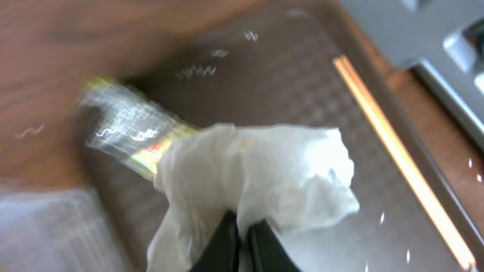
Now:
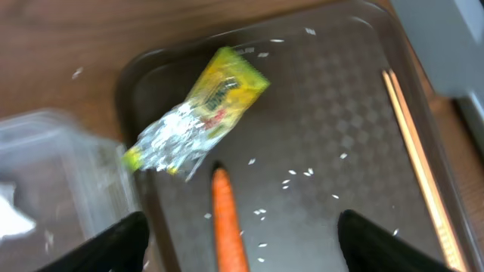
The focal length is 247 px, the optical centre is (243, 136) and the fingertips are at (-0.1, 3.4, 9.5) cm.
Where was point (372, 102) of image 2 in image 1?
[329, 90]
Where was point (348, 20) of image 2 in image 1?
[287, 15]
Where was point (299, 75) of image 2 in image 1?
[254, 79]
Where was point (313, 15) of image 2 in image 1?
[251, 18]
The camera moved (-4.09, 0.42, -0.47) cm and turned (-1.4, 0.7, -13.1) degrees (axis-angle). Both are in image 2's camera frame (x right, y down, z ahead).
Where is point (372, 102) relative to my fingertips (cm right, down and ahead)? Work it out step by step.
Same point in image 1: (329, 90)
Lens distortion: small
With the camera's turn undone = (329, 90) rotated by (1.4, -0.7, 13.1) degrees = (335, 104)
Parallax in x = 335 − 372 = -37 px
Pixels from centre = 335 − 243 = 92 px
Depth = (focal length × move right − pixels from centre × move ahead) / parallax = (247 × (-4.09) − 92 × (-0.47)) / (-37) = (-1010.23 − (-43.24)) / (-37) = -966.99 / (-37) = 26.1 cm
Right of the camera = (x − centre x) × depth / focal length = (372 − 243) × 26.1 / 247 = 13.6 cm
Down from the camera = (y − centre y) × depth / focal length = (102 − 136) × 26.1 / 247 = -3.6 cm
From the fingertips = (right, down, depth) − fingertips = (13.6, -3.6, 26.1) − (-0.1, 3.4, 9.5) = (13.7, -7.0, 16.6) cm
Between the fingers? no
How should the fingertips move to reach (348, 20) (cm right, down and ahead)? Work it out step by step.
Same point in image 1: (287, 15)
Lens distortion: small
With the camera's turn undone = (287, 15) rotated by (1.4, -0.7, 13.1) degrees = (312, 21)
Parallax in x = 312 − 348 = -36 px
Pixels from centre = 312 − 243 = 69 px
Depth = (focal length × move right − pixels from centre × move ahead) / parallax = (247 × (-4.09) − 69 × (-0.47)) / (-36) = (-1010.23 − (-32.43)) / (-36) = -977.8 / (-36) = 27.2 cm
Right of the camera ≈ 11.7 cm
Down from the camera ≈ -13.0 cm
From the fingertips = (right, down, depth) − fingertips = (11.7, -13.0, 27.2) − (-0.1, 3.4, 9.5) = (11.8, -16.4, 17.7) cm
Between the fingers? no
